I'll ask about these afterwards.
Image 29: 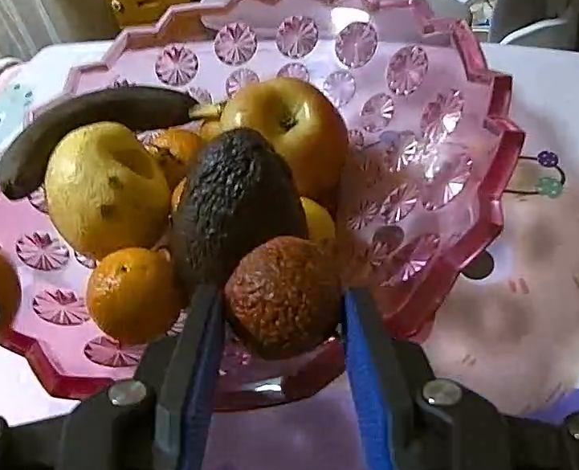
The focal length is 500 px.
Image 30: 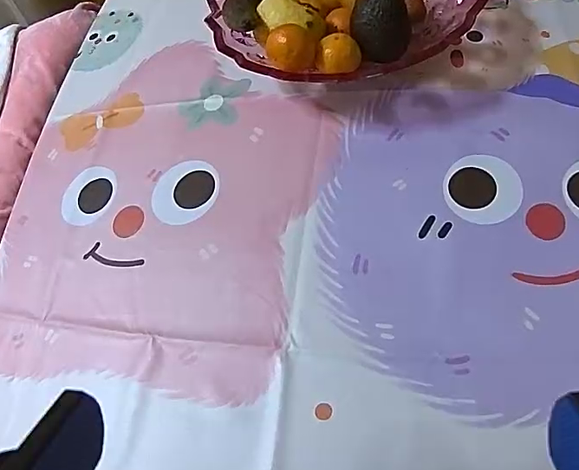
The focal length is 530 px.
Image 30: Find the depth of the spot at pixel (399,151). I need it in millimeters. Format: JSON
{"estimate_mm": 444}

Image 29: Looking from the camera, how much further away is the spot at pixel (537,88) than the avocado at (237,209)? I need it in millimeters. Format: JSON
{"estimate_mm": 114}

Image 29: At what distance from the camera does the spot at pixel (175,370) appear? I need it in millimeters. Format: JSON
{"estimate_mm": 91}

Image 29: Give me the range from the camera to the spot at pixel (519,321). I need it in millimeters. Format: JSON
{"estimate_mm": 202}

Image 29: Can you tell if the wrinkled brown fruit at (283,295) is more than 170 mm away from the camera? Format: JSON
{"estimate": false}

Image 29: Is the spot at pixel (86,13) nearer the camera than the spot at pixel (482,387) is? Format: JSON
{"estimate": false}

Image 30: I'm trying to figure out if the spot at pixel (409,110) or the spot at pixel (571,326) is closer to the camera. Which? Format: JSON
{"estimate": "spot at pixel (571,326)"}

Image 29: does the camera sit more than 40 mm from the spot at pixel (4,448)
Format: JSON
{"estimate": true}

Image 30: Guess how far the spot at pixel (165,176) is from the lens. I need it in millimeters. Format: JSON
{"estimate_mm": 494}

